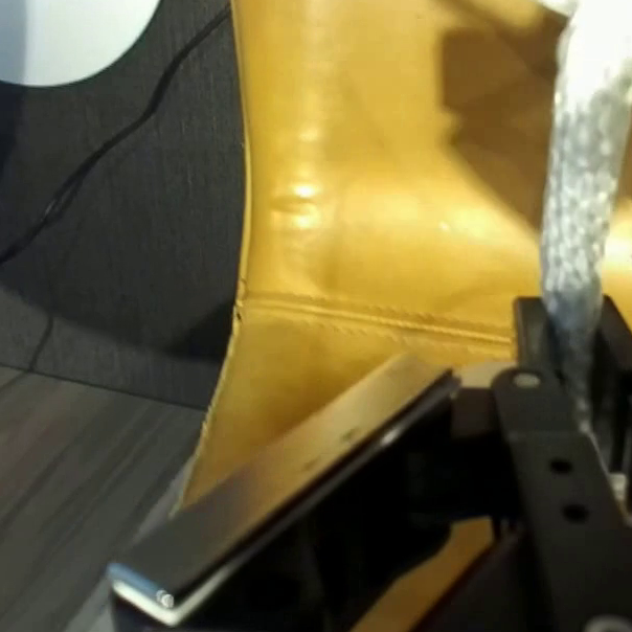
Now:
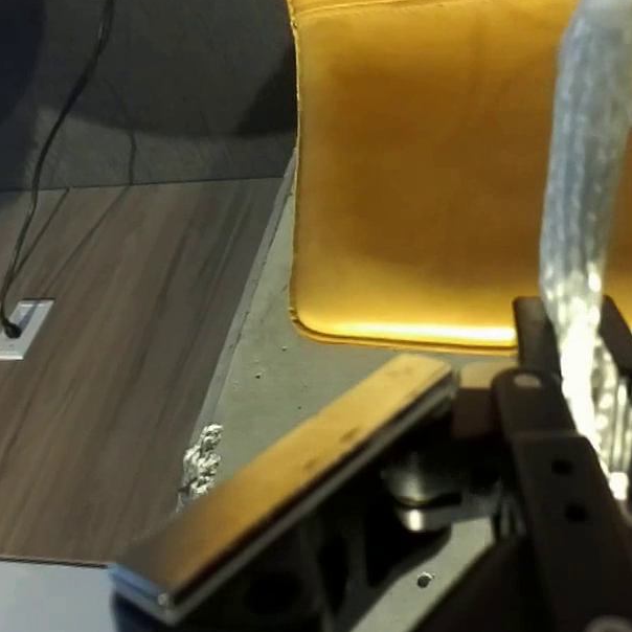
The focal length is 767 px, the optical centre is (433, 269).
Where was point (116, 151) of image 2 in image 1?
[27, 330]
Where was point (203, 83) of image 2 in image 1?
[150, 286]
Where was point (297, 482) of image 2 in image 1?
on the gripper
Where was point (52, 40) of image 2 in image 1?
[1, 198]
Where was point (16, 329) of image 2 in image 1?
out of view
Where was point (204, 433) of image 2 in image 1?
out of view
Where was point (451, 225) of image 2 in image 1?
out of view
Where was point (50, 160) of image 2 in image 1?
out of view
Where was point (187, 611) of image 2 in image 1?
on the gripper
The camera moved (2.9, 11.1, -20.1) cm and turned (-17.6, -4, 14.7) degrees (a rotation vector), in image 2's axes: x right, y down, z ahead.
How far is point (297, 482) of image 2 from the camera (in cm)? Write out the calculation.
In image 1: it moves with the camera, so can't triangulate
Depth by eye ≈ 10.0 cm
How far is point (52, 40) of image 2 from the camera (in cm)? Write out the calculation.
In image 1: (1, 198)
Lens distortion: small
With the camera's turn undone = (1, 198) rotated by (17.6, 4, -14.7) degrees = (13, 68)
Shift in x = 13 - 52 = -39 px
Pixels from centre = 13 - 433 = -420 px
Depth = (focal length · move right - pixels from centre · move ahead) / shift = (767 · 2.9 - (-420) · (-20.1)) / (-39) = (2224.3 - 8442) / (-39) = -6217.7 / (-39) = 159.4 cm
